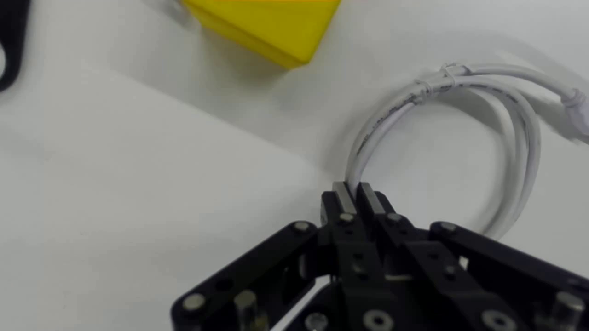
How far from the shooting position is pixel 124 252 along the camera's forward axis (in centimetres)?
17.8

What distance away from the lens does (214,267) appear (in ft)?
0.62

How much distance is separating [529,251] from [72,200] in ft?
0.93

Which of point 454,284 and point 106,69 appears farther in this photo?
point 106,69

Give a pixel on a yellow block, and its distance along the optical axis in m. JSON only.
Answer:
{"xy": [276, 27], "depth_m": 0.110}

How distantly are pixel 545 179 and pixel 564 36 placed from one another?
85 mm

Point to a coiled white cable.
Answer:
(437, 82)

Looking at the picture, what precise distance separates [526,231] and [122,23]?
267 millimetres

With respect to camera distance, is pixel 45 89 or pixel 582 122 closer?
pixel 45 89

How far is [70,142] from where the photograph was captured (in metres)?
0.16

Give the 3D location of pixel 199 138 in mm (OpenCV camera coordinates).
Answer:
(-48, -14, 167)

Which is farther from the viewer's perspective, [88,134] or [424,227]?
[424,227]

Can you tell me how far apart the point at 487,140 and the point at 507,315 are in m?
0.14

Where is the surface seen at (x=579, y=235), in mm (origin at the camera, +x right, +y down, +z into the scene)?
(198, 48, 215)

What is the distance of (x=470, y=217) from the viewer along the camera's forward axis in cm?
20.1

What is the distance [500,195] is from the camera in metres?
0.20

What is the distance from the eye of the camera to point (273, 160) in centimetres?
17.5

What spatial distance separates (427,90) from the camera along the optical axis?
0.16 metres

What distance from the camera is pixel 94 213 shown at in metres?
0.17
